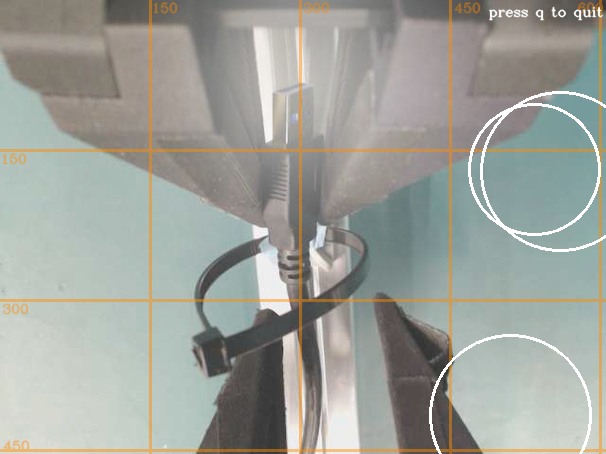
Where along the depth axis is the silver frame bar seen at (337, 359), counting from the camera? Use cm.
21.1
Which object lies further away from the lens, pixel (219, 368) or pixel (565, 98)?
pixel (565, 98)
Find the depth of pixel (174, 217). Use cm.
22.1
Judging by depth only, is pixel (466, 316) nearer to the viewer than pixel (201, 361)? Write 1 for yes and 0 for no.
0
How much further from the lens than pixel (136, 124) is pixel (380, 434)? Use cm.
16.6
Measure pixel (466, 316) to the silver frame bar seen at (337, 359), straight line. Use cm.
5.3
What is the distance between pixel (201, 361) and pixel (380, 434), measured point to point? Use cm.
14.5
